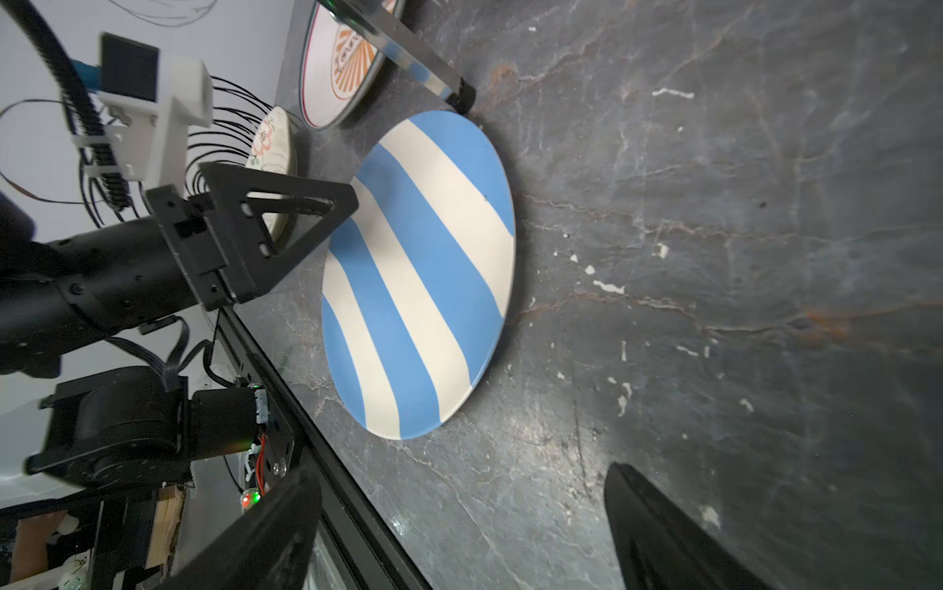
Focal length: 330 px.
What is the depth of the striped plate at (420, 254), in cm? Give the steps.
True size ≈ 19.3 cm
Edges: (386, 437), (449, 112)
Size in the image = √((449 - 386)² + (437 - 112)²) = 331 px
Distance = focal length · true size / size in the image = 330 · 19.3 / 331 = 19.2 cm
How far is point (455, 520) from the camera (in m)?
0.176
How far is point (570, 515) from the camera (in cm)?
13.6
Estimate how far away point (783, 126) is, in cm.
10.5
